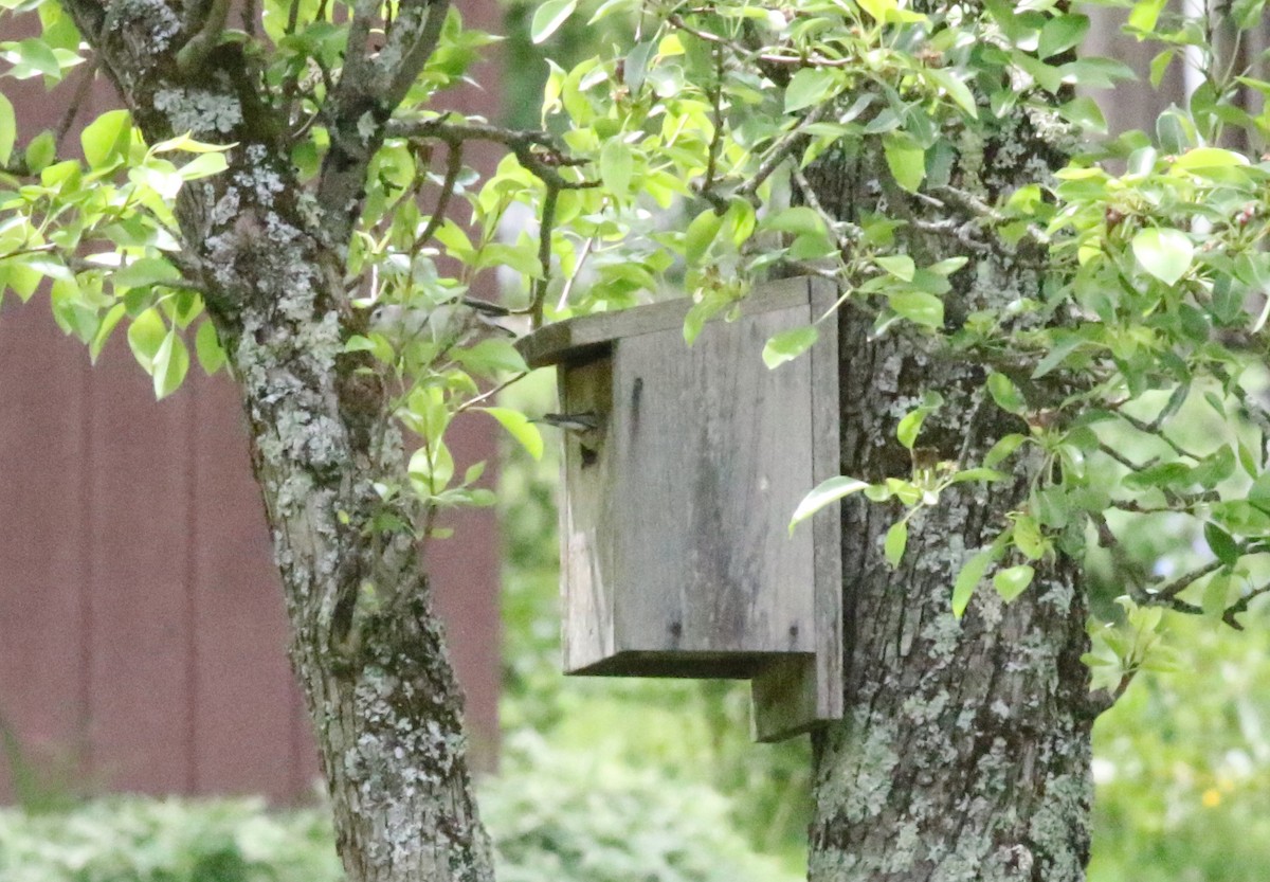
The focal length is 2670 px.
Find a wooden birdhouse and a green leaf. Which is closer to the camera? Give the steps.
Wooden birdhouse: pixel (703, 500), depth ≈ 189.1 cm
Green leaf: pixel (826, 497), depth ≈ 152.0 cm
Comparison: 152.0 < 189.1
Closer: green leaf
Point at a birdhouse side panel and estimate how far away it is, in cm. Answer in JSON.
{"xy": [711, 493], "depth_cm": 189.2}
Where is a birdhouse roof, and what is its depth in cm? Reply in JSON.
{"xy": [640, 323], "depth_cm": 189.5}
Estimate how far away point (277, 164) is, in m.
1.773
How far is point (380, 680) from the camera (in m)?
1.725
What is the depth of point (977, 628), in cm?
179.8
